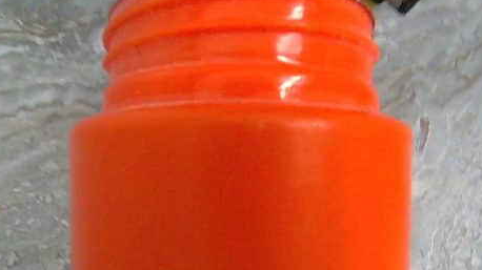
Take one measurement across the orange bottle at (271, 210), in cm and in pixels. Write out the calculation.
Physical size ≈ 5.0 cm
Endpoints: (73, 210), (408, 210)
Size in the image = 408 − 73 = 335 px
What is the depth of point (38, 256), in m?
0.220
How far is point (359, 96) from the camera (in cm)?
6.1
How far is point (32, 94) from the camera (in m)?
0.265
